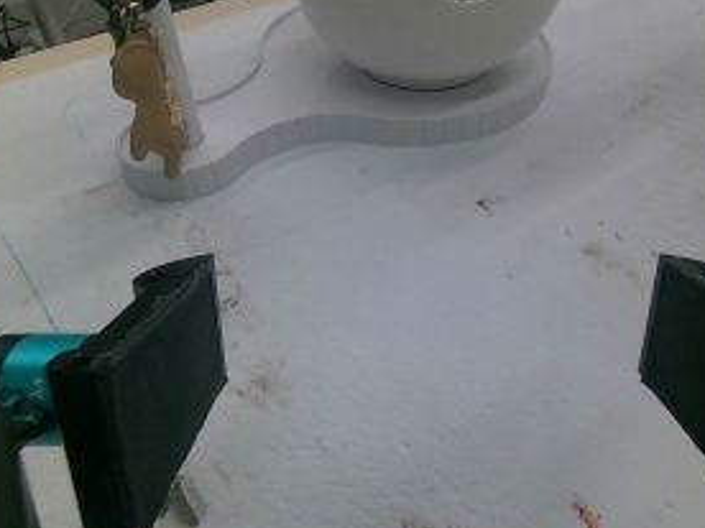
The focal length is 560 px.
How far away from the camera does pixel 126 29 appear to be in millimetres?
203

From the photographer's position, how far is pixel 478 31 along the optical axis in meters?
0.245

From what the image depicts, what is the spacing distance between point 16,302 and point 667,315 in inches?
8.51

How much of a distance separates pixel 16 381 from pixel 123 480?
21 mm

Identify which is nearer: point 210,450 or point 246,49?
point 210,450

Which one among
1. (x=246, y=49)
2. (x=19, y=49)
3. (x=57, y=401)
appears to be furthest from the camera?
(x=19, y=49)

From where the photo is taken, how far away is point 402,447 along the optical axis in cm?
16.8

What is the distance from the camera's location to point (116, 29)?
0.203 meters

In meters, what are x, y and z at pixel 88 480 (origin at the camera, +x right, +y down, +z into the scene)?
(-0.034, 0.028, 0.072)

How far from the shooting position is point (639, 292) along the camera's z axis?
209 mm

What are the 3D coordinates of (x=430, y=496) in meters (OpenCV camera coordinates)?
(0.023, 0.067, 0.157)

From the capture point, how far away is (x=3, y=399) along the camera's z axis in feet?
0.247

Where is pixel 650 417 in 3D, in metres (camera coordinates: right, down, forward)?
(0.096, 0.050, 0.172)

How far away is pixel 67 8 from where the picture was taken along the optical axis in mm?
1975

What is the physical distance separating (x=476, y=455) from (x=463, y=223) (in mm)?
106

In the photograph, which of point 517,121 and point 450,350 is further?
point 517,121

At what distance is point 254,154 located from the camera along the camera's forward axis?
0.267 meters

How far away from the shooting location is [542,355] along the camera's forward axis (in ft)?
0.623

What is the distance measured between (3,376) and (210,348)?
3.2 cm

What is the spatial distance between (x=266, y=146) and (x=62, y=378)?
214mm

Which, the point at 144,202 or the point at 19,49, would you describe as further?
the point at 19,49

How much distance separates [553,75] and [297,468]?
0.908ft

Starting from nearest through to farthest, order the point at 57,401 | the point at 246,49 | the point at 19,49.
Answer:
1. the point at 57,401
2. the point at 246,49
3. the point at 19,49
